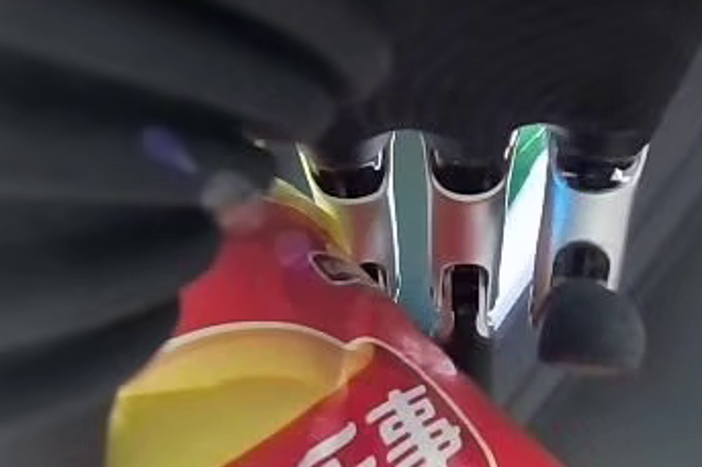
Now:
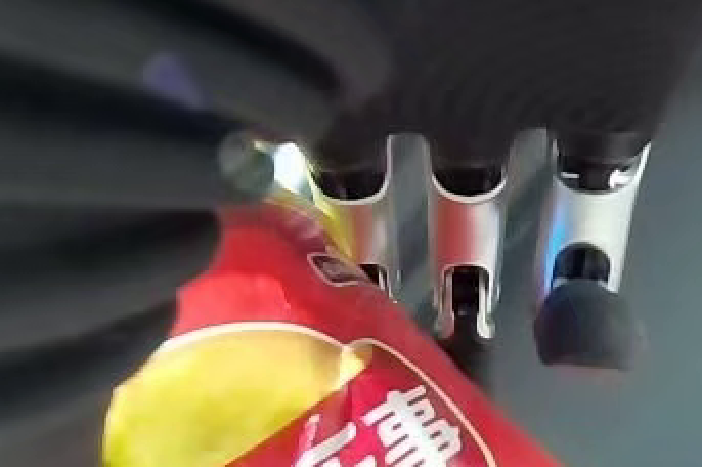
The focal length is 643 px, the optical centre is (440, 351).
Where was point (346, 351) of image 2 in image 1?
moved
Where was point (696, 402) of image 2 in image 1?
out of view
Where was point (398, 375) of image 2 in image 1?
on the gripper
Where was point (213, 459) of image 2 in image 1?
moved
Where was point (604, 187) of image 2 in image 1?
on the gripper
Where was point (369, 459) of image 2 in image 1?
moved
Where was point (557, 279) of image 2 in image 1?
on the gripper
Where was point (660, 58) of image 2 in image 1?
on the gripper
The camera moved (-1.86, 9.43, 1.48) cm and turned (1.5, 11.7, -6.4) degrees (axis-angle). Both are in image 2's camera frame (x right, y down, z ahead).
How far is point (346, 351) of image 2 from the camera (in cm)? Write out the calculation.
Match in image 1: it moved, so can't triangulate
Estimated depth: about 9.2 cm
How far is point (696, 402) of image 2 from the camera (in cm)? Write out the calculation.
Match in image 1: out of view, so can't triangulate
Estimated depth: about 46.7 cm
